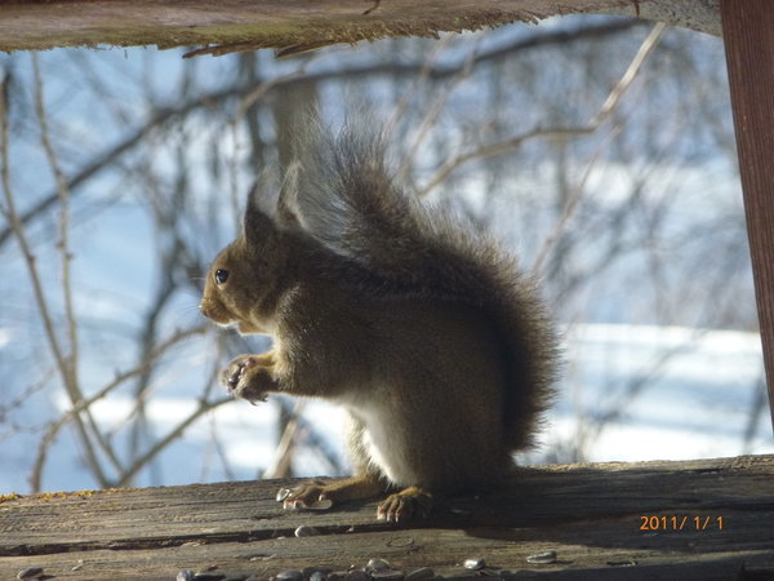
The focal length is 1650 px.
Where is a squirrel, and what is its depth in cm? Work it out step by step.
Pixel: (386, 326)
Endpoints: (281, 182), (502, 480)
Span in pixels = √((502 − 281)² + (480 − 182)²) = 371 px
Real span ≈ 17.5 cm
Distance = focal length × real span / span in pixels = 1650 × 17.5 / 371 = 77.8 cm
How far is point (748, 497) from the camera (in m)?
0.72
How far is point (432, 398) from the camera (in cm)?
74.9
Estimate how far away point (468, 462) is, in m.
0.75
